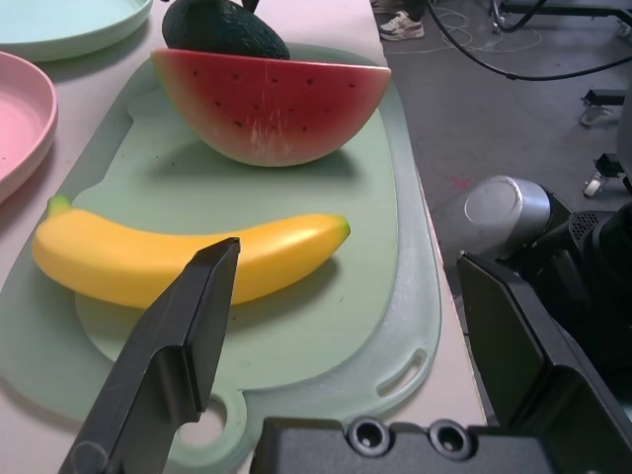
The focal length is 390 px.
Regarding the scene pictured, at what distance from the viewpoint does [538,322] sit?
0.289 ft

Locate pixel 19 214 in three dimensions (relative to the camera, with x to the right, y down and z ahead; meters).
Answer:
(-0.162, -0.014, 0.211)

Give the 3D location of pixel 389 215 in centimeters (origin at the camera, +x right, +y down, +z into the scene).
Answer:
(4.2, -1.4, 22.4)

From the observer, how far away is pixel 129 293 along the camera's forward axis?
0.515 ft

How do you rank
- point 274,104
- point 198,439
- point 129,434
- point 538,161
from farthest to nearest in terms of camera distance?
point 538,161 → point 274,104 → point 198,439 → point 129,434

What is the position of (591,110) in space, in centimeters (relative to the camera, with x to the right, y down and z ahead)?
(116.9, -55.2, 164.3)

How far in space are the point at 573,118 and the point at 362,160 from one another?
1785 millimetres

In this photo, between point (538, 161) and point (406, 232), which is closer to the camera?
point (406, 232)

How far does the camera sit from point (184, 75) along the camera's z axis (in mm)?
201

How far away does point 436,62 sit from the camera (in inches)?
74.90

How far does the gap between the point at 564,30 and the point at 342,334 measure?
2637 mm

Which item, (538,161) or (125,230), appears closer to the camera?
(125,230)

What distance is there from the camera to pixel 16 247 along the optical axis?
0.649ft

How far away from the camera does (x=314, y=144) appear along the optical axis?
22.8 cm

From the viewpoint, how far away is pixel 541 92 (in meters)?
1.742

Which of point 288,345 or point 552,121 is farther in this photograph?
point 552,121

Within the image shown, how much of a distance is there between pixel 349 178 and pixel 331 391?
0.431ft

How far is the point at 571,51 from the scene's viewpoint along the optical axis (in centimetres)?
196.5

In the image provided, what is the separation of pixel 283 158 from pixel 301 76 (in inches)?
1.94

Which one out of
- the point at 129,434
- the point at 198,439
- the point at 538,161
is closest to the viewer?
the point at 129,434

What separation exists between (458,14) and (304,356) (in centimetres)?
262.8

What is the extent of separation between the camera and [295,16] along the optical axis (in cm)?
39.1

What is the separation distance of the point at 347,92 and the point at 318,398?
0.501ft
